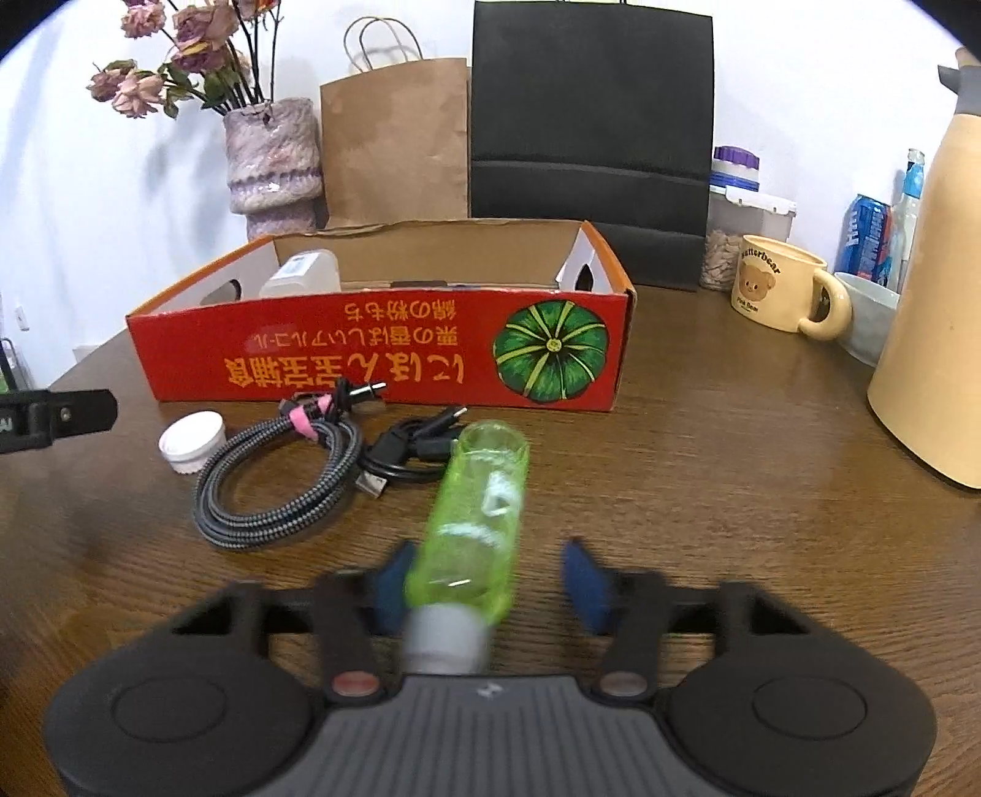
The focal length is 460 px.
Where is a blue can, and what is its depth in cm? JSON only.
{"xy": [863, 255], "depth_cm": 41.2}
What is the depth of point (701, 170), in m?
0.37
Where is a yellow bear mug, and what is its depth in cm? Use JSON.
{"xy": [778, 286], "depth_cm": 35.0}
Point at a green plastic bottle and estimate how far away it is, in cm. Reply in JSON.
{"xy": [461, 577], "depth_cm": 11.6}
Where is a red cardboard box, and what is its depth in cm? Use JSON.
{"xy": [471, 311], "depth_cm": 21.9}
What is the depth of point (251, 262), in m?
0.38
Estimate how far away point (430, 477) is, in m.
0.20
